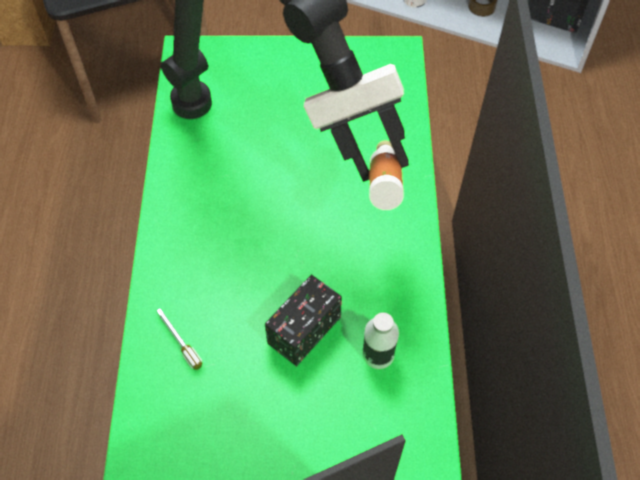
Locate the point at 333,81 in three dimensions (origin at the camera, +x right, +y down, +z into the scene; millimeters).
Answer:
(19, -225, 1148)

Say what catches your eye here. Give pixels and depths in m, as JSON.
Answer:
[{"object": "bottle", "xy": [385, 178], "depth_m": 1.172}]

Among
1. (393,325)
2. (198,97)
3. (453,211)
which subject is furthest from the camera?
(453,211)

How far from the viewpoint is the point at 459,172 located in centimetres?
246.5

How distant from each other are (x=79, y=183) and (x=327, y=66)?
1.499m

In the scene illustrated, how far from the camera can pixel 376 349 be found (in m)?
1.270

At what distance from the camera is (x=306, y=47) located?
5.610 ft

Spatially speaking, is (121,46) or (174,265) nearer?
(174,265)

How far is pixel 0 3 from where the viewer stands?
257.2 centimetres

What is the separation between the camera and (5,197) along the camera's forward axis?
2.414 meters

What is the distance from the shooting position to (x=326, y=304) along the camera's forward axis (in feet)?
4.281

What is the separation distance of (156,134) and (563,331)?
847mm

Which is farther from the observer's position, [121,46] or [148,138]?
[121,46]

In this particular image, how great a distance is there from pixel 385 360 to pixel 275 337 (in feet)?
0.596

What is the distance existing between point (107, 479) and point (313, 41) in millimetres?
725

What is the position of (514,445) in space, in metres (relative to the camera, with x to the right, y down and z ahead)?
(0.386, 0.408, 1.604)

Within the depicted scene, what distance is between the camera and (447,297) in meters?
2.243

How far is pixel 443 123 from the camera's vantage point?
256.4cm
